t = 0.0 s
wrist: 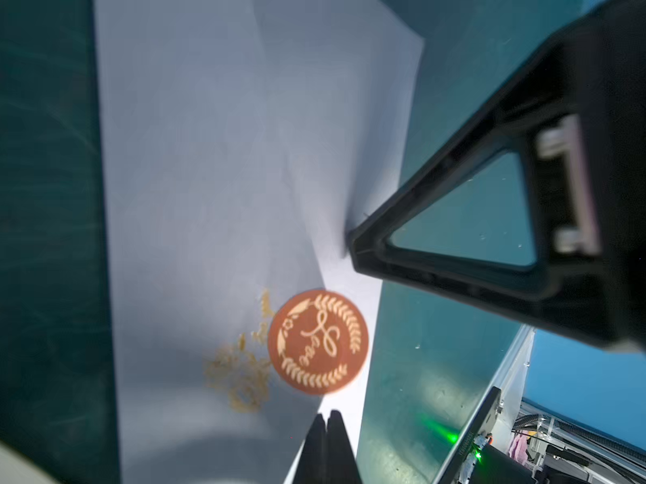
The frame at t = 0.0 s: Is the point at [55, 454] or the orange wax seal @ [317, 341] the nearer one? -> the point at [55, 454]
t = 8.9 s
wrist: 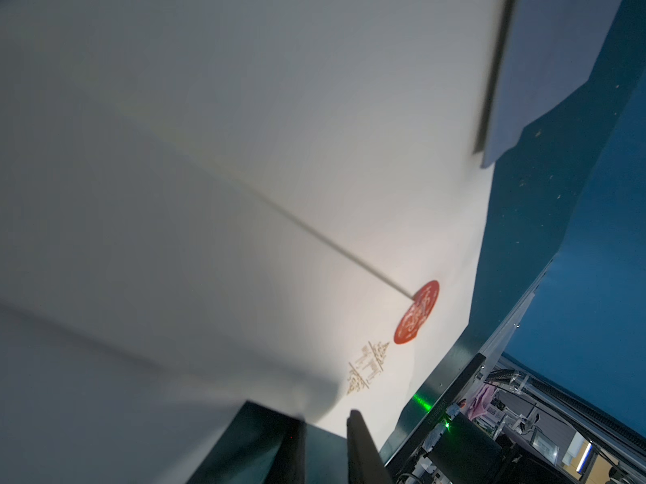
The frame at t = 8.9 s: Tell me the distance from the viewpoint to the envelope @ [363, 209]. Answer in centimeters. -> 6.3 cm
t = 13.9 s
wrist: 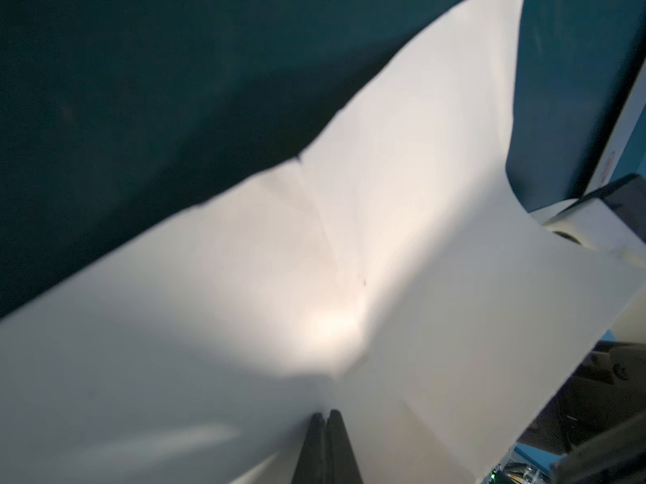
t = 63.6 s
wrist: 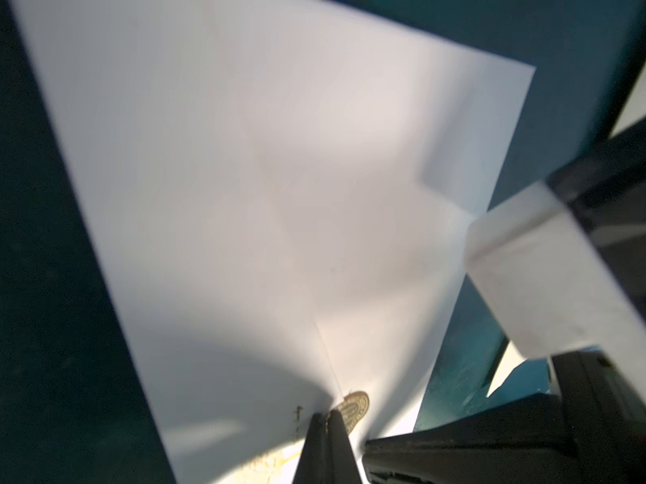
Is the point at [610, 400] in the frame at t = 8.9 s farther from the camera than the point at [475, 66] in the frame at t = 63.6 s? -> yes
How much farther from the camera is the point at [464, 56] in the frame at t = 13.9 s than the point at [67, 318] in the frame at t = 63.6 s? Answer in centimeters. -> 3.5 cm
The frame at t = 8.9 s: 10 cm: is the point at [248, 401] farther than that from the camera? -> no
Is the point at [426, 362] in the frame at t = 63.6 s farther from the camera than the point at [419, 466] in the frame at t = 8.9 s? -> no
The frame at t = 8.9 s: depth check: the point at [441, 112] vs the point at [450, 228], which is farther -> the point at [450, 228]
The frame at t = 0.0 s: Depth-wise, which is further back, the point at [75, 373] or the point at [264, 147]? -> the point at [264, 147]
